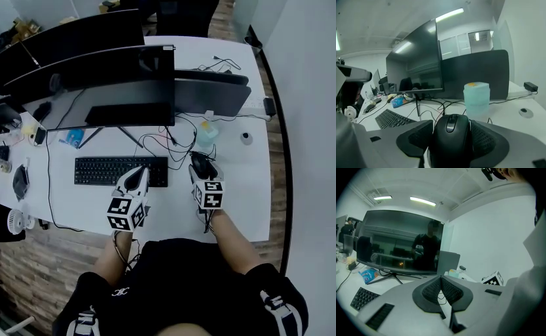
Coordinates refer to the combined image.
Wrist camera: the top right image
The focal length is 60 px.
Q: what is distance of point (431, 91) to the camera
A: 0.323 metres
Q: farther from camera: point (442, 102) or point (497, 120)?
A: point (442, 102)
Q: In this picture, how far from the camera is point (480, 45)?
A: 2.374 metres
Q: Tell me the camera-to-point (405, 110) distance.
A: 0.461 metres
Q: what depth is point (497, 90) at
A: 0.249 metres
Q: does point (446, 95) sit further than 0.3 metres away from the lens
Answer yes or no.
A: yes
